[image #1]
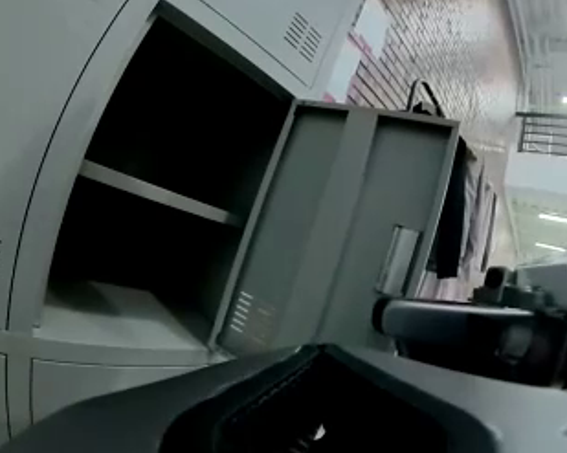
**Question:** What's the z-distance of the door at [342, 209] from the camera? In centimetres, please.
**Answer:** around 37 cm

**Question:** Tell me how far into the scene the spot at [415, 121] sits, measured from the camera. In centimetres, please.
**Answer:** around 34 cm

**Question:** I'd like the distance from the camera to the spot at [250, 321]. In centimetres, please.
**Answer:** around 42 cm

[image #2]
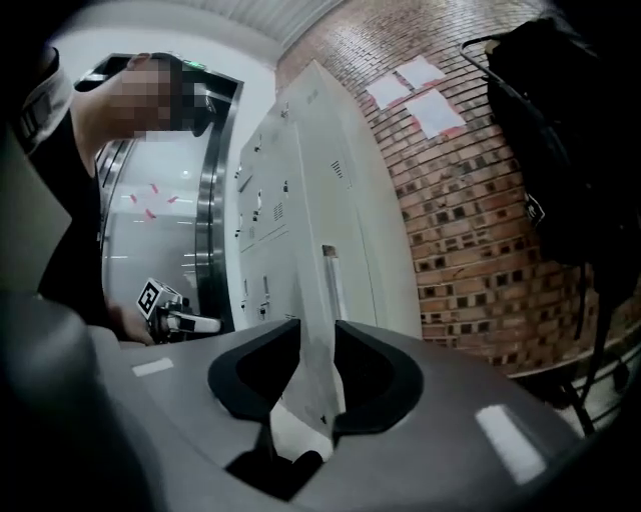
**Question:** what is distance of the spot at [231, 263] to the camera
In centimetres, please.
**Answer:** around 92 cm

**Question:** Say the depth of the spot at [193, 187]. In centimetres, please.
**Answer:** around 100 cm

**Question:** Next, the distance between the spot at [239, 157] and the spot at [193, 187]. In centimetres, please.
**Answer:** around 47 cm

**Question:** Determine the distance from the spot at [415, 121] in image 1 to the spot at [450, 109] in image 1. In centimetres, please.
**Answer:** around 198 cm

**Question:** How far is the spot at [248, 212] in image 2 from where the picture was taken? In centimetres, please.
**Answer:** around 87 cm

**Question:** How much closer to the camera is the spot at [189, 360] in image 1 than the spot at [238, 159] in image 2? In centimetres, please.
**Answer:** 68 cm

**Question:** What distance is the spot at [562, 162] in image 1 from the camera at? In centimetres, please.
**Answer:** around 261 cm

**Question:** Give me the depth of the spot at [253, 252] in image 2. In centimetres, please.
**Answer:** around 78 cm

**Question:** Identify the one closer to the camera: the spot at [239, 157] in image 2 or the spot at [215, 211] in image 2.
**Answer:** the spot at [215, 211] in image 2

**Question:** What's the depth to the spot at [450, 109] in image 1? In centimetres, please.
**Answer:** around 179 cm

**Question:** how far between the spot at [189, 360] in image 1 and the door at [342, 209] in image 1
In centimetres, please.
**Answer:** around 32 cm

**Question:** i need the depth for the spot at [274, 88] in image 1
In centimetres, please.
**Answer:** around 41 cm

